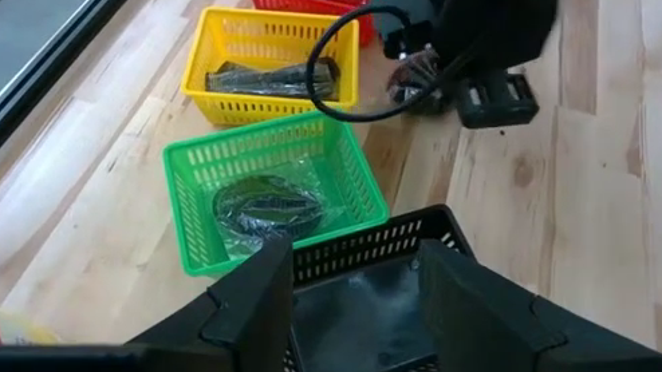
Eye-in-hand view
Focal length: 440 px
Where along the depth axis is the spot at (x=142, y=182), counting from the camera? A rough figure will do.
around 38 cm
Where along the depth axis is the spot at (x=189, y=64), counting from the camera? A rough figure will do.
around 38 cm
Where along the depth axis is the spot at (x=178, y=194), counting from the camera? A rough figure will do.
around 32 cm
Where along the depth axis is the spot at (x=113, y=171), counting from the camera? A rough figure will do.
around 39 cm
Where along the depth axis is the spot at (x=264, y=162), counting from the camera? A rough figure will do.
around 38 cm
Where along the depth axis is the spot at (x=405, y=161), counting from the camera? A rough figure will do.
around 42 cm
